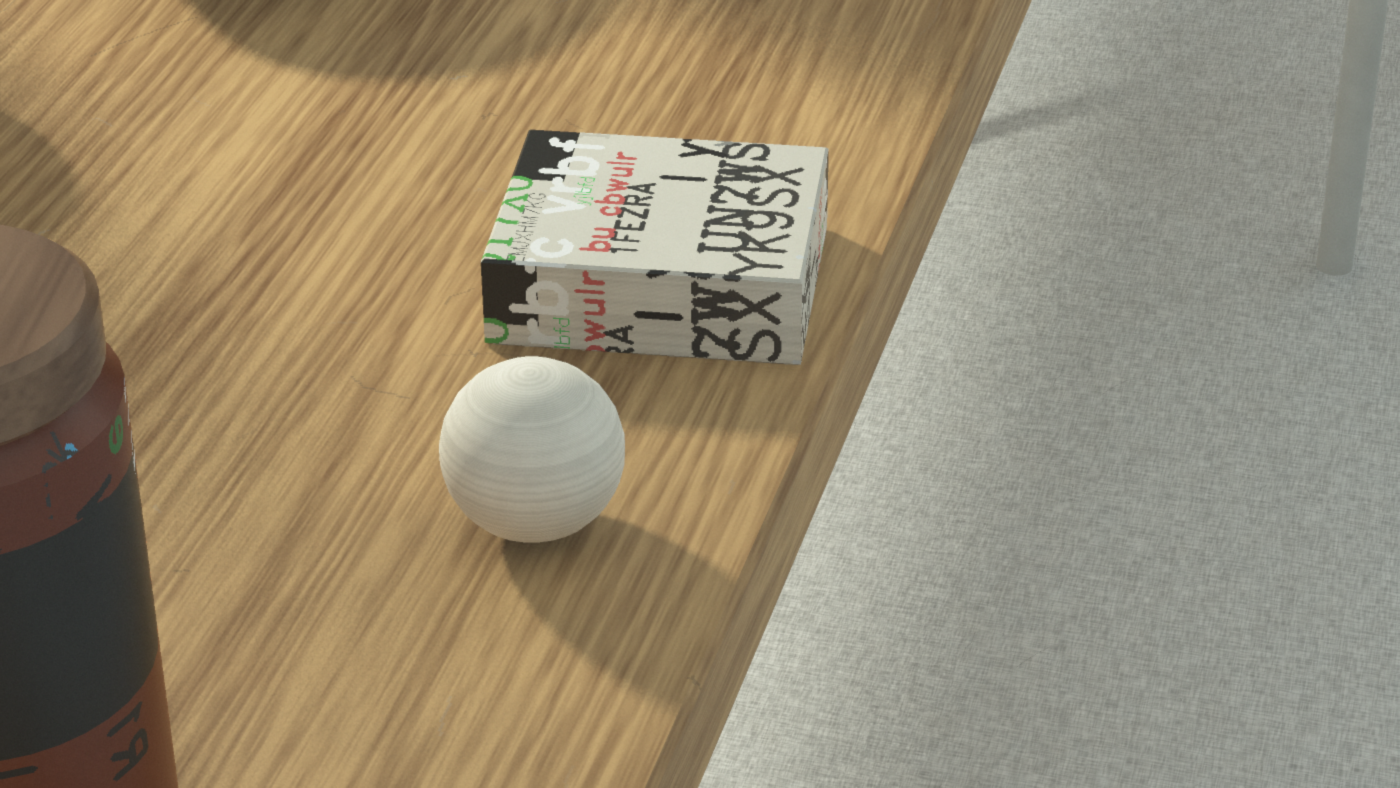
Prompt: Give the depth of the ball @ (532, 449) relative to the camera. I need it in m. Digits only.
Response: 0.69

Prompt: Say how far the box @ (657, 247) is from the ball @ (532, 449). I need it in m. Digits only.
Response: 0.10

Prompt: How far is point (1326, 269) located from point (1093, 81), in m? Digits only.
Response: 0.35

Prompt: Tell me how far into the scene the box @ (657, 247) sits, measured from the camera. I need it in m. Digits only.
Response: 0.78

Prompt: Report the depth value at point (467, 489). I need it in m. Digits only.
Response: 0.70

